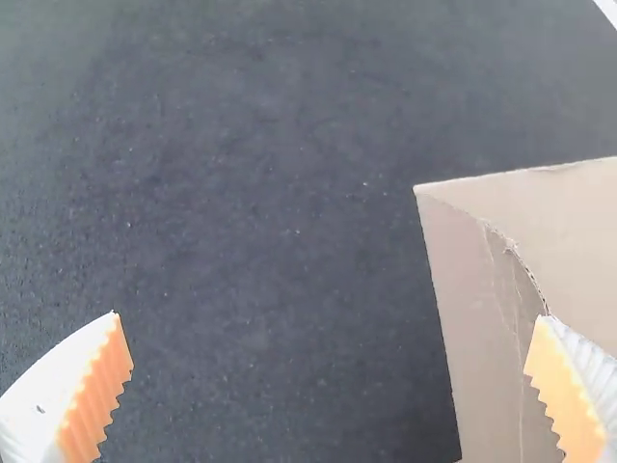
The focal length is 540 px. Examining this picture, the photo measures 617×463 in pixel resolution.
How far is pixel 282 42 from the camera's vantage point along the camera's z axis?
0.397 m

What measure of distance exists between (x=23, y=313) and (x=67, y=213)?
6.9cm

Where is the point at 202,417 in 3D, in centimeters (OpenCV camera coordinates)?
(-6.8, 9.2, 25.8)

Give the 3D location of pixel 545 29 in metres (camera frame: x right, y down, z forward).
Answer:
(0.255, -0.254, 0.544)

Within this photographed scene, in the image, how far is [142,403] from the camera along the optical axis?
251mm

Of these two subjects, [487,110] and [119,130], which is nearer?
[119,130]

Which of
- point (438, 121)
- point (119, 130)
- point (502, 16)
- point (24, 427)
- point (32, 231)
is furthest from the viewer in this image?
point (502, 16)

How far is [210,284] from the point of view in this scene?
29.3cm

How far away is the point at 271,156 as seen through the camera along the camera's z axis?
34.4 cm

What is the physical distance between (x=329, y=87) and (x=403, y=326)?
0.187 metres

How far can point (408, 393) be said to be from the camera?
297mm

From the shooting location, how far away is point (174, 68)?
356 millimetres

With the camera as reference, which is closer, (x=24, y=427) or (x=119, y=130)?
(x=24, y=427)

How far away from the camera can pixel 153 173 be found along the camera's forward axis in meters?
0.314

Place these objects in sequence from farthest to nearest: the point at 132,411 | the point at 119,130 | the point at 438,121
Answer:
the point at 438,121 > the point at 119,130 > the point at 132,411

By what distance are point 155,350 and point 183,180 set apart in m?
0.109

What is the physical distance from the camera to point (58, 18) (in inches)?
13.82

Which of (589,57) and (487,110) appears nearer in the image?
(487,110)

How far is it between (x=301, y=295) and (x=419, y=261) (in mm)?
83

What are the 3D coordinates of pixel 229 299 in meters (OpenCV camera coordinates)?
(-0.057, 0.033, 0.292)

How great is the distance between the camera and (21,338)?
0.243 meters

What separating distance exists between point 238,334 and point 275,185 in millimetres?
100

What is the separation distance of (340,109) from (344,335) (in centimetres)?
16.9
